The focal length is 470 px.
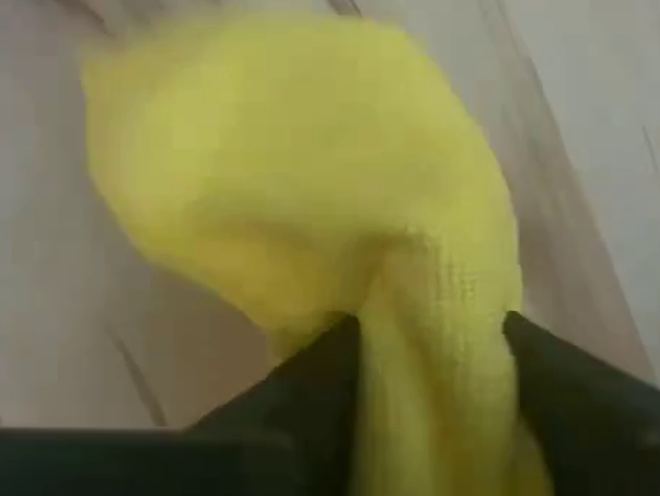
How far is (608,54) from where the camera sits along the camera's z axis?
17.4 centimetres

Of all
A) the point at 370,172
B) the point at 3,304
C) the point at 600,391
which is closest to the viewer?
the point at 600,391

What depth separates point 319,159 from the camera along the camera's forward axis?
11.1cm

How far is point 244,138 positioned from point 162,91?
2.3cm

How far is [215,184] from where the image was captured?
11.3 centimetres

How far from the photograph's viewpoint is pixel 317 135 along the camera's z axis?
0.113 meters

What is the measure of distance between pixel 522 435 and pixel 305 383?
0.040m

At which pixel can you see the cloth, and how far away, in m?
[293,175], 0.111 m

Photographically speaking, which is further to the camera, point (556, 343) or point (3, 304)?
point (3, 304)

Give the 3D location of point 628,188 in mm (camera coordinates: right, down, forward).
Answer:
(118, -23, 172)

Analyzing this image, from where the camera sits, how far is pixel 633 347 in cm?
16.8

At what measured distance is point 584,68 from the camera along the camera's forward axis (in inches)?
6.80

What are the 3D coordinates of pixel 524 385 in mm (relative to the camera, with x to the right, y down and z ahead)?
(37, 26, 84)

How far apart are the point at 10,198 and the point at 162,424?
0.269 ft

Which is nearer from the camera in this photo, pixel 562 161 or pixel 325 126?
pixel 325 126

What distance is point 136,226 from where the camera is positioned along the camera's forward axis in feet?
0.378

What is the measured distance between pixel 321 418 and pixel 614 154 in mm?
166

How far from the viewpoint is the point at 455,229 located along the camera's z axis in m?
0.093
